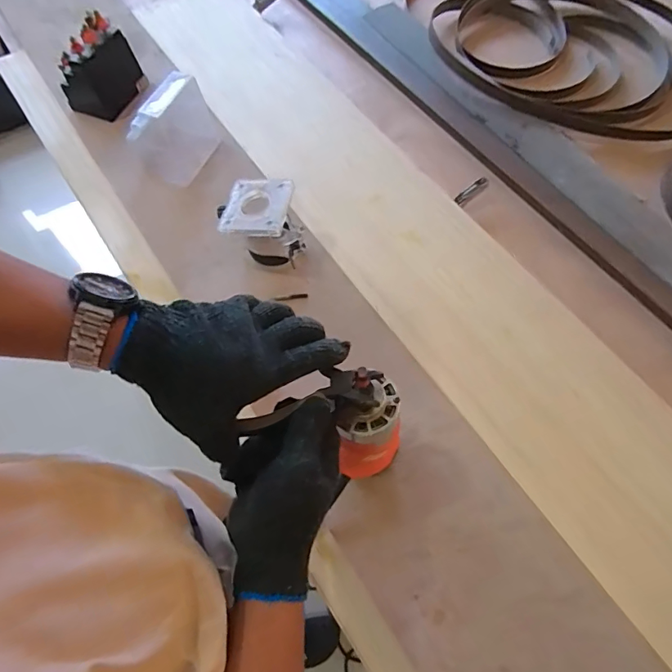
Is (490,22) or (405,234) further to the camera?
(490,22)

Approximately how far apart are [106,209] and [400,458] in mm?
598

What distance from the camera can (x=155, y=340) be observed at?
0.32m

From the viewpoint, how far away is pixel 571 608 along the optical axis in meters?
0.45

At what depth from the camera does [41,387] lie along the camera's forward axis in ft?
3.32

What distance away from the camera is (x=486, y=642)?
44.3cm

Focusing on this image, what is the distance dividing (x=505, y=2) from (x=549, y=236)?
0.62 meters

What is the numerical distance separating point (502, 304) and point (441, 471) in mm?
253

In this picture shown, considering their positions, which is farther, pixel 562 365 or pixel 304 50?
pixel 304 50

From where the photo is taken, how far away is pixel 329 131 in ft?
2.76

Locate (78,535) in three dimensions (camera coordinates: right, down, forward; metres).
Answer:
(-0.151, 0.119, 0.268)

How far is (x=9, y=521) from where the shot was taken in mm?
245

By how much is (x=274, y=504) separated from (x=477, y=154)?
739mm

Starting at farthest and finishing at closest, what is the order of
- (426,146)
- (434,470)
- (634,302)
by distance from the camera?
(426,146), (634,302), (434,470)

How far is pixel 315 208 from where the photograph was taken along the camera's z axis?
2.508ft

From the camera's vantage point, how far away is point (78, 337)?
0.998 feet

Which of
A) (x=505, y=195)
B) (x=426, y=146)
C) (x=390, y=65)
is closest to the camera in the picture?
(x=505, y=195)

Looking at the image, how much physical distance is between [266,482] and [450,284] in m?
0.42

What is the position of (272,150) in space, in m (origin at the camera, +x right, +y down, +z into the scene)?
(-0.110, -0.325, 0.857)

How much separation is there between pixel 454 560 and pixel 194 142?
71.0 cm

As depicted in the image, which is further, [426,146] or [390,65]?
[390,65]

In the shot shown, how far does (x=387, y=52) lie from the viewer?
0.98m

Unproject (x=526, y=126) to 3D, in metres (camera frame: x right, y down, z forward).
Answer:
(0.345, -0.373, 0.850)
